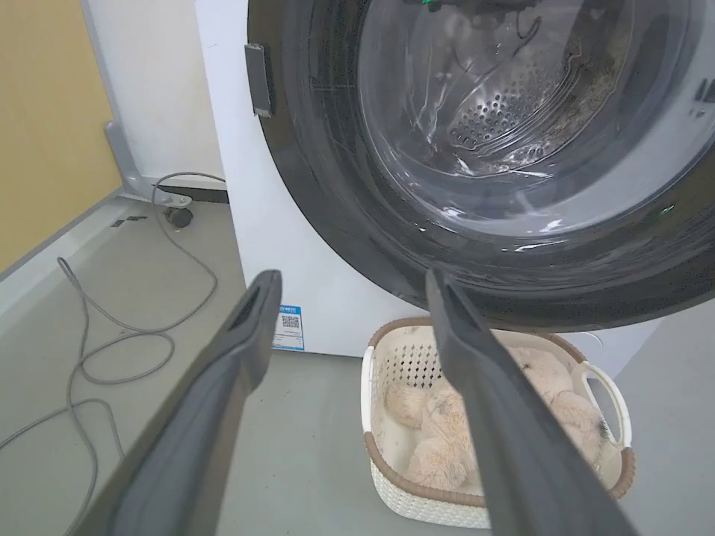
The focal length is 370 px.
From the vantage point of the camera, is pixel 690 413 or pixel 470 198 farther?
pixel 690 413

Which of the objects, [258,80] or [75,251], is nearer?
[258,80]

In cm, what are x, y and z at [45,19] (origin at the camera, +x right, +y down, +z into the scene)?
(-63.5, -50.5, 69.5)

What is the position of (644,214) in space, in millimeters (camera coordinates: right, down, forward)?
(315, -58, 387)

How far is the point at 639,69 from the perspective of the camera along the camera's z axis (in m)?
0.342

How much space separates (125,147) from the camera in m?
0.948

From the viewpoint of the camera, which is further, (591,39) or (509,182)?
(509,182)

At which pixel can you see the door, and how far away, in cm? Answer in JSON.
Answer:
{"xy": [559, 283], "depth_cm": 41.7}

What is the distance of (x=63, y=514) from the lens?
459 mm

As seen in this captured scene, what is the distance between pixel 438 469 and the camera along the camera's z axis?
1.450 ft

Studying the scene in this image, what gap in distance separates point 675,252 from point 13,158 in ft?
3.543

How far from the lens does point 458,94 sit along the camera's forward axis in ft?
1.274

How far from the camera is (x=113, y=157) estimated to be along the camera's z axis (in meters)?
0.933

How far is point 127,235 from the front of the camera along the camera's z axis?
0.948 m

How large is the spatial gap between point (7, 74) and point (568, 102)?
94.4 cm

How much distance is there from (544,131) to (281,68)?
0.291 meters

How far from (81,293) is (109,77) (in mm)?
541

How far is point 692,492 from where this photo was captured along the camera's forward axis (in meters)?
0.489
